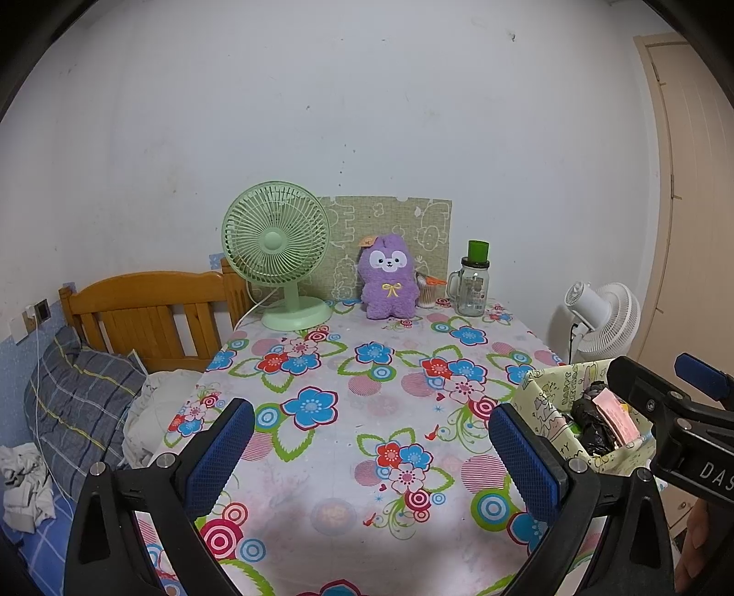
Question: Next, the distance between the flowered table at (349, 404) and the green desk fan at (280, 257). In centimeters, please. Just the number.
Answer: 30.1

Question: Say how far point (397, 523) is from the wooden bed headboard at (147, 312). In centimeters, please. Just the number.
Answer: 93.3

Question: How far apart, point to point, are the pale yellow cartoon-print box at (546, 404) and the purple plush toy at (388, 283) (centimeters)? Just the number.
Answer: 46.8

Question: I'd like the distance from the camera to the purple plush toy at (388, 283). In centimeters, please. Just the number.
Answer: 65.7

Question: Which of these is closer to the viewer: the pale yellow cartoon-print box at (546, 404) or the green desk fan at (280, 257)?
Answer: pale yellow cartoon-print box

